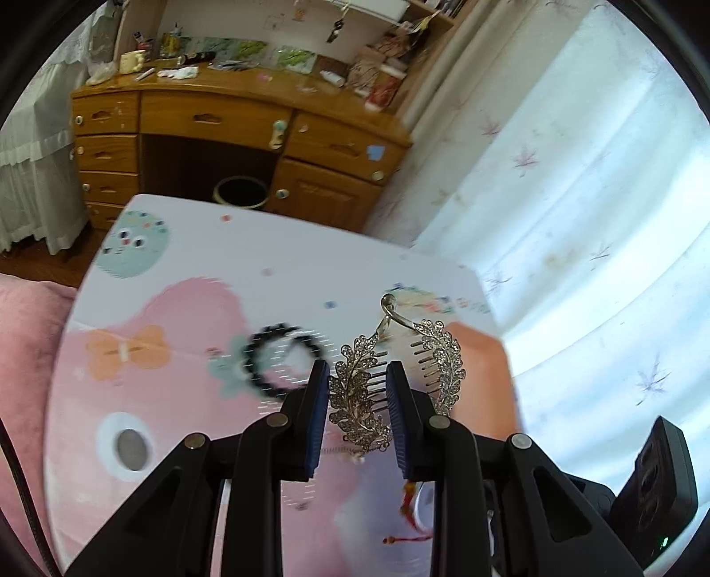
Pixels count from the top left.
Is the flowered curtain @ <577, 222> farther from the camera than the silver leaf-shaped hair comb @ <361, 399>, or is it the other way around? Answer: flowered curtain
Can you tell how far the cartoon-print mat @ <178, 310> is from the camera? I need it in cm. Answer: 26.1
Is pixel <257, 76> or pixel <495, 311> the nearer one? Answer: pixel <495, 311>
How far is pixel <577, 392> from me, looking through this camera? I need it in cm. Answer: 28.7
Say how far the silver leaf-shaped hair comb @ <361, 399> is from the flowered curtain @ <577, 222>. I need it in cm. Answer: 42.9
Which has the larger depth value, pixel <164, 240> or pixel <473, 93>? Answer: pixel <473, 93>
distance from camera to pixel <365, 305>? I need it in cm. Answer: 37.6
